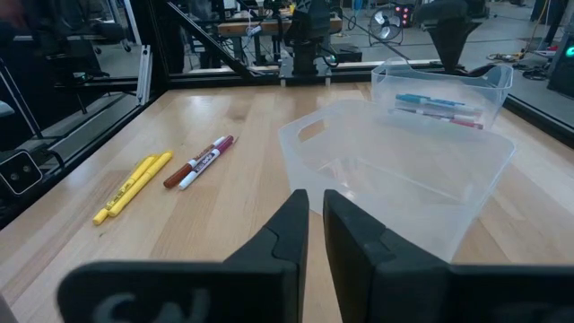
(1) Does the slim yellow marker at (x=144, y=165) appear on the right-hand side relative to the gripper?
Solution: No.
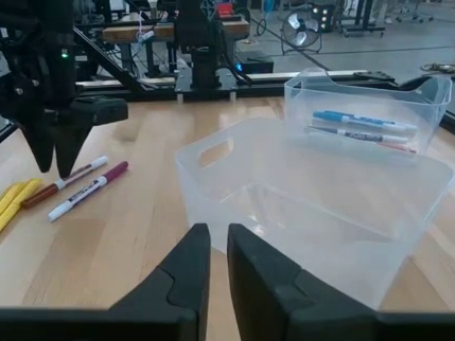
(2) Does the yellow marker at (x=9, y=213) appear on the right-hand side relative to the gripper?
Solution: No.
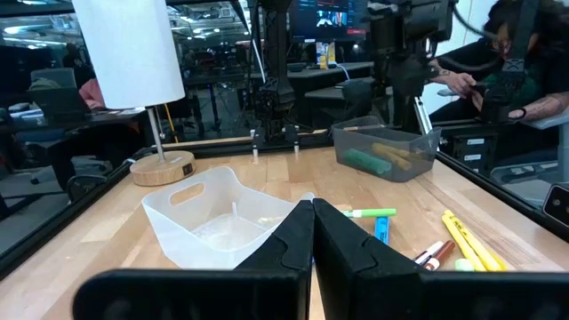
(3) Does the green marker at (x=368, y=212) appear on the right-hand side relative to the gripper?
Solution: Yes.
